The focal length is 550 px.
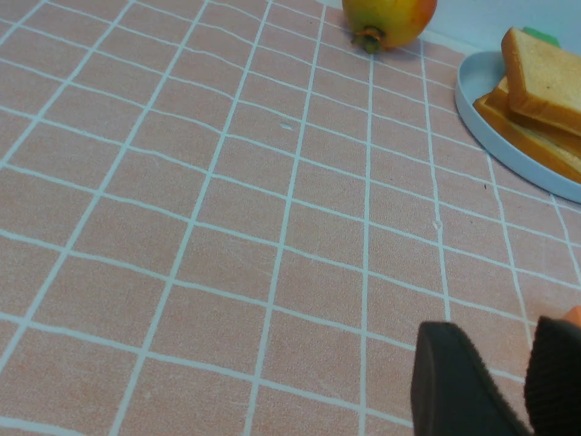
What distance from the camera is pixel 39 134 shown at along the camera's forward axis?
278mm

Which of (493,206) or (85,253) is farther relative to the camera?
(493,206)

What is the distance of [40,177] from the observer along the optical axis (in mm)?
260

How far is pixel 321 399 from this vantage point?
23.4 cm

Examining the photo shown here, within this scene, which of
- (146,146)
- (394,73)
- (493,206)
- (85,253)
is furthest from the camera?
(394,73)

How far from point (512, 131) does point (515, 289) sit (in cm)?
14.5

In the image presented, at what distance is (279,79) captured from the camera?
0.405m

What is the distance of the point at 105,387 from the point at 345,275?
0.136 metres

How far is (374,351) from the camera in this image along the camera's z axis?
263mm

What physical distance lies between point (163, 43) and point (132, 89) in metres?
0.065

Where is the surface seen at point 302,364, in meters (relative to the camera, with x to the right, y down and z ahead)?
(0.006, 0.066, 0.243)

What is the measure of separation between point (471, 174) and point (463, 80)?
0.388 feet

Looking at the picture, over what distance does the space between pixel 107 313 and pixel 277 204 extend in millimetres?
118

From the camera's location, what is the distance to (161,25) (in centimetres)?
39.6

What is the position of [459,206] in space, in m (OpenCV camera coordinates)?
(0.117, -0.008, 0.378)

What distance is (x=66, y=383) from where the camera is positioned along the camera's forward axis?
20.0cm

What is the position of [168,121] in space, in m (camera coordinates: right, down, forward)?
(-0.072, -0.057, 0.324)

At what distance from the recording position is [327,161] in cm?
35.6

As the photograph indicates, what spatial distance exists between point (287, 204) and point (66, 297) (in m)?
0.134

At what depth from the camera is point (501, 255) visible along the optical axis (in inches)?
14.04

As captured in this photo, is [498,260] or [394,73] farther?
[394,73]

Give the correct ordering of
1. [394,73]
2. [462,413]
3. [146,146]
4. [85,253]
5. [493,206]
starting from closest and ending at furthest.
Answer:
[462,413], [85,253], [146,146], [493,206], [394,73]

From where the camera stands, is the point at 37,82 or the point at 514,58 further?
the point at 514,58
